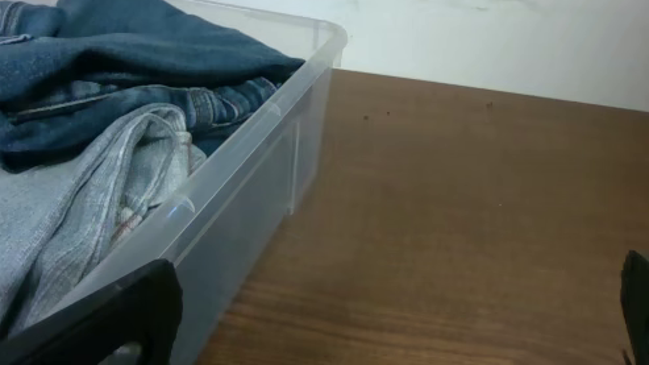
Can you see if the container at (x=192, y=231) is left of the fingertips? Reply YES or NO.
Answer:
YES
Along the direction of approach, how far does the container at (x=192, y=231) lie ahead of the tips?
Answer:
Approximately 5.8 centimeters
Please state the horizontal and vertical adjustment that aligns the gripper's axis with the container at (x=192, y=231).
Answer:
7.3 centimeters to the left, 3.2 centimeters down
